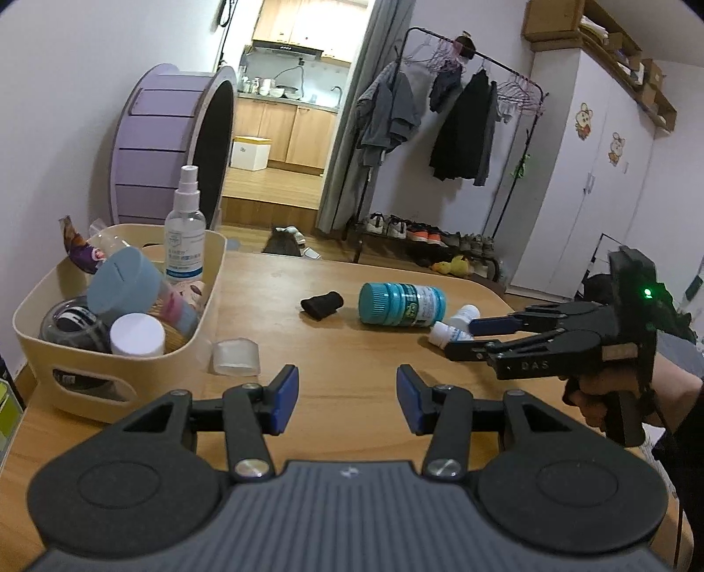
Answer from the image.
Q1. Which is closer to the camera if you compare the spot at pixel x=98, y=197 and the spot at pixel x=420, y=60?
A1. spot at pixel x=98, y=197

Q2. Depth-wise, the spot at pixel x=178, y=335 or the spot at pixel x=295, y=113: which comes first?
A2. spot at pixel x=178, y=335

Q3. For my depth test, please say which of the spot at pixel x=558, y=382 and the spot at pixel x=245, y=144 is the farther object.
A3. spot at pixel x=245, y=144

Q4. Could you work out the distance between the spot at pixel x=566, y=285 and the spot at pixel x=420, y=60 (meters)? Just the number.
A4. 1.90

Q5. Kindly provide the distance between the spot at pixel x=558, y=382 and the spot at pixel x=295, y=113. I need it in meters. Just the number.
A5. 3.42

Q6. Estimate depth: the spot at pixel x=566, y=285. I need it in meters. Just the number.
A6. 2.12

